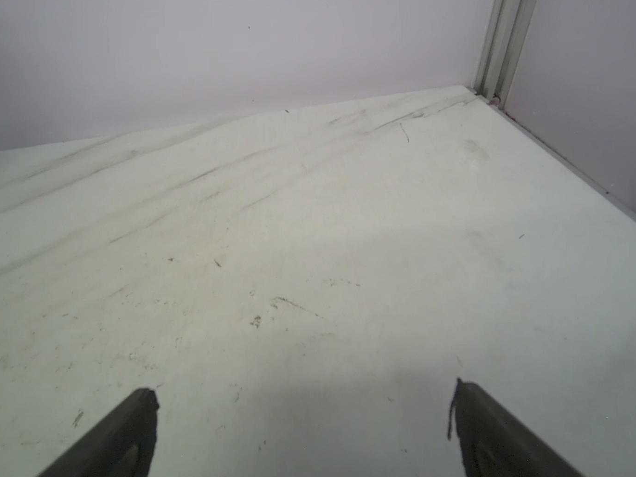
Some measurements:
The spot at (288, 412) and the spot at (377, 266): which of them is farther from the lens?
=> spot at (377, 266)
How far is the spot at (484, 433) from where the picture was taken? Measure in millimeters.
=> 85
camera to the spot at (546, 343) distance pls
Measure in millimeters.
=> 168
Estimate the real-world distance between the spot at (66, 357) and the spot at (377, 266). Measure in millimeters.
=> 191
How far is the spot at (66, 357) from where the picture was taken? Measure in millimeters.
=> 173
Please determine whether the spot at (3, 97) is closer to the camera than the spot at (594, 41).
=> no
